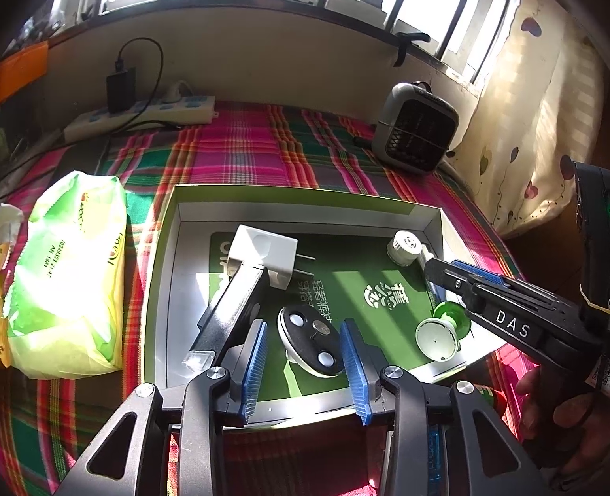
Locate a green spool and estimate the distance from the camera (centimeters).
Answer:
(441, 334), 12.8 centimeters

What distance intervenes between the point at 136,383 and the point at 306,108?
19.31 inches

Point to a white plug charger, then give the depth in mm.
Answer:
(263, 252), 146 mm

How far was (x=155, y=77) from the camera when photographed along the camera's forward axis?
28.8cm

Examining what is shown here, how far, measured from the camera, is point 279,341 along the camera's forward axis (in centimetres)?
13.3

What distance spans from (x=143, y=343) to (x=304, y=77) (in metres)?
0.469

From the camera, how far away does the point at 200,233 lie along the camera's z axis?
16.8cm

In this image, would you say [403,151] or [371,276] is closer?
[371,276]

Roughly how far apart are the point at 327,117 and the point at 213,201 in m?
0.357

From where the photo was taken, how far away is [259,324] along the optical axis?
0.351 feet

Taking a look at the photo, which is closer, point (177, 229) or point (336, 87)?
point (177, 229)

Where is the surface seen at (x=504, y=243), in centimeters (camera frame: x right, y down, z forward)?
(34.6, -1.4, 31.9)

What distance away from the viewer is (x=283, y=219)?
0.630 ft

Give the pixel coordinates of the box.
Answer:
(165, 271)

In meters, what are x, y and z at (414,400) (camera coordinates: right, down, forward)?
(0.035, 0.048, 0.060)

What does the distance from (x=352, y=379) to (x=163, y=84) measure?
488 mm

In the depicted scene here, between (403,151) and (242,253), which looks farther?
(403,151)

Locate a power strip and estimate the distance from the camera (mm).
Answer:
(144, 115), 252 mm

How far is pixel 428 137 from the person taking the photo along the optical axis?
0.982ft

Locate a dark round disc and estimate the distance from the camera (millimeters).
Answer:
[310,341], 116 millimeters

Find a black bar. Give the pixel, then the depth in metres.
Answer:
(232, 311), 0.111 metres

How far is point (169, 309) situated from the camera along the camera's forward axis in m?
0.126

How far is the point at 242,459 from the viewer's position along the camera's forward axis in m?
0.085
